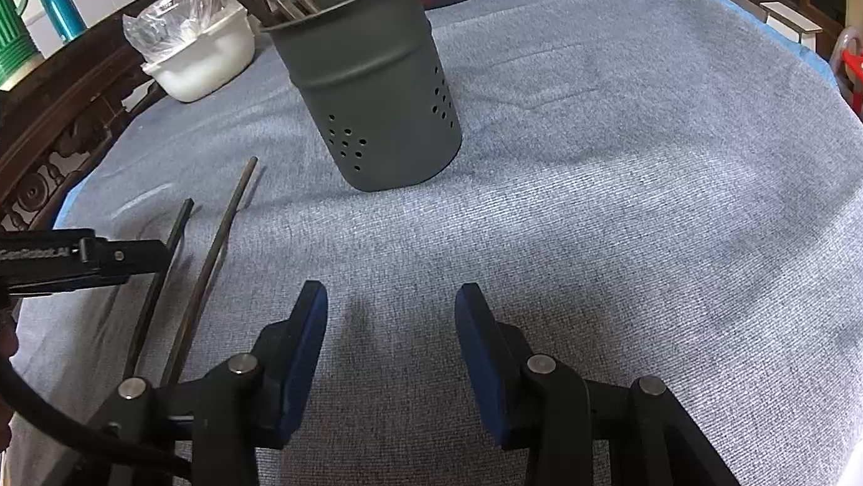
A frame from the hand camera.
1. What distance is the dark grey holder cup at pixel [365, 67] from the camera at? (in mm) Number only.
153
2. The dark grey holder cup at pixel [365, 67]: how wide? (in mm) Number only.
66
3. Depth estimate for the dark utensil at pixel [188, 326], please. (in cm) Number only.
17.2
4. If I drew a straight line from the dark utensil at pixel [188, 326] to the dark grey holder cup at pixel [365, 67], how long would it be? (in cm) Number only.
15.6
